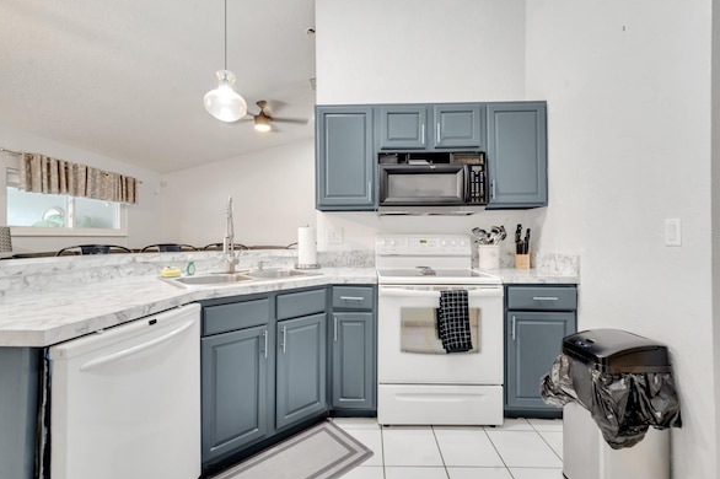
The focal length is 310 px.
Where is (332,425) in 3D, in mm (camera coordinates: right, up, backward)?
(-162, -1102, -1880)

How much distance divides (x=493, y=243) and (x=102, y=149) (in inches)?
229

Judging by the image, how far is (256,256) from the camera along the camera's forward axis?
8.24 feet

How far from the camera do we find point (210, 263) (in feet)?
7.11

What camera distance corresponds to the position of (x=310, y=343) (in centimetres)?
183

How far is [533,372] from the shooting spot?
185cm

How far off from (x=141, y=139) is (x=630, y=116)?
571cm

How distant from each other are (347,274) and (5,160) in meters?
4.79

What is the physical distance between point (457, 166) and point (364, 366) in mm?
1448

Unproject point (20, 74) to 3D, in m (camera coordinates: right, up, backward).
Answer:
(-3.17, 1.55, -2.95)

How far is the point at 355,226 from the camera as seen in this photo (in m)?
2.55

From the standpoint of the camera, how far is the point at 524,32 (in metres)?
2.46

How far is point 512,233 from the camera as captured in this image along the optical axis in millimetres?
2475

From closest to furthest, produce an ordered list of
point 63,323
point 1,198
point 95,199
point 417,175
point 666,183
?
1. point 63,323
2. point 666,183
3. point 417,175
4. point 1,198
5. point 95,199

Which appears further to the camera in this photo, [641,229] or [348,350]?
[348,350]

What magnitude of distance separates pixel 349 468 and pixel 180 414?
0.83m

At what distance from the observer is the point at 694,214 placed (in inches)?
46.3

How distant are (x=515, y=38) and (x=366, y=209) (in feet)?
6.09

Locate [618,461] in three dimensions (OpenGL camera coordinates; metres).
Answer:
(1.03, -0.88, -1.24)

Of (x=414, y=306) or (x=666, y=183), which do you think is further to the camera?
(x=414, y=306)

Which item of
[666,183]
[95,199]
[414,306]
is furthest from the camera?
[95,199]

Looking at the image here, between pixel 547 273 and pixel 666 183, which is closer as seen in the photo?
pixel 666 183

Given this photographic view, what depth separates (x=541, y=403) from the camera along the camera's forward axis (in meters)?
1.85
